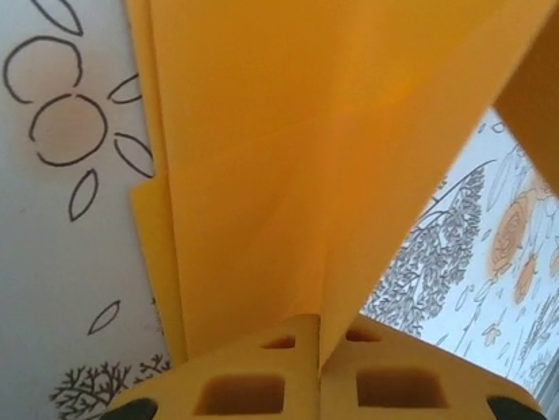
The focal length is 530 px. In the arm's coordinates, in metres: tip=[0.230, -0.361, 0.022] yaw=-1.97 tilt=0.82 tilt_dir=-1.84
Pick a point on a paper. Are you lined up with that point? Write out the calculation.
Paper: pixel (347, 3)
Spot straight below the gripper: (288, 318)
Offset right in the image ~ 0.011 m
Offset up in the image ~ 0.057 m
Image right, in the arm's axes = (cos(yaw), sin(yaw)) = (cos(-1.97), sin(-1.97)) = (-0.389, -0.921)
Image up, in the arm's axes = (-sin(yaw), cos(yaw)) = (0.921, -0.389)
Move = offset right * image right + offset up * image up = 0.011 * (-0.389, -0.921) + 0.057 * (0.921, -0.389) = (0.048, -0.032) m
Target = tip + move = (0.230, -0.361) + (0.048, -0.032) = (0.278, -0.393) m
Distance to move = sqrt(0.048**2 + (-0.032)**2) = 0.058 m
Lined up (within 0.02 m)? 0.058 >= 0.02, so no
